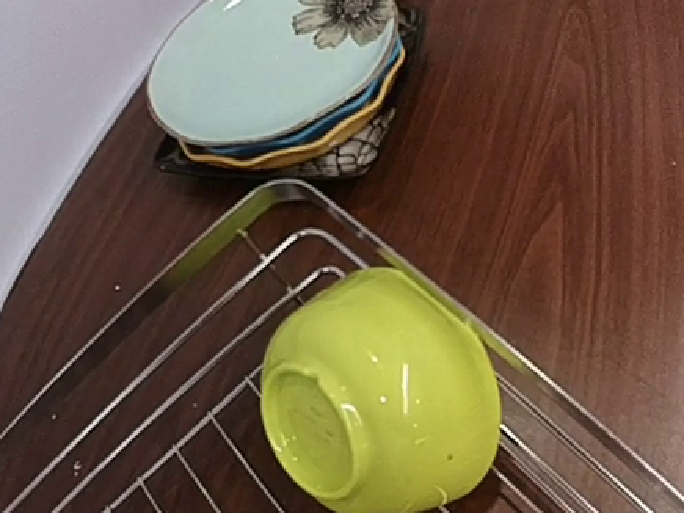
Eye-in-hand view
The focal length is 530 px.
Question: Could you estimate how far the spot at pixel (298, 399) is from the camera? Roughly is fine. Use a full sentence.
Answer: The picture puts the spot at pixel (298, 399) at a depth of 0.20 meters.

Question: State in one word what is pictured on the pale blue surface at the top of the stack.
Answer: Flower

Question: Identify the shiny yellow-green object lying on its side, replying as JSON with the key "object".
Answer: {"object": "bowl"}

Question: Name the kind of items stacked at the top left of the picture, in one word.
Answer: Plates

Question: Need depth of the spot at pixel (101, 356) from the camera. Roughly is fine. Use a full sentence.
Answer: The depth of the spot at pixel (101, 356) is 0.35 meters.

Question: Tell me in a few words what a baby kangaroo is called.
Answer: A joey

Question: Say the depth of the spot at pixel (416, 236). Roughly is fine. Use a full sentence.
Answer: The scene depth at the spot at pixel (416, 236) is 0.33 meters.

